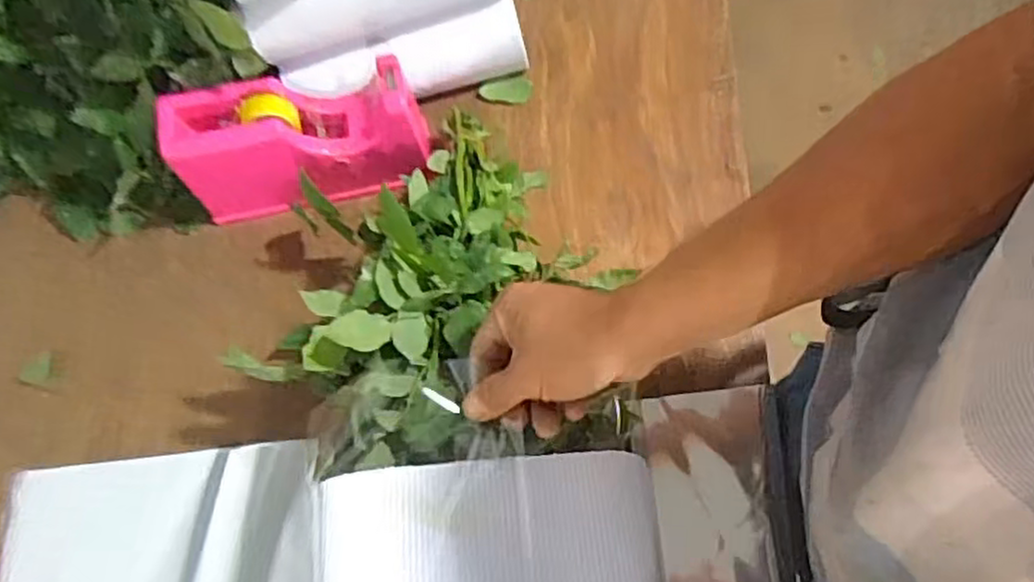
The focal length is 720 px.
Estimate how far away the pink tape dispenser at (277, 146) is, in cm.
60.9
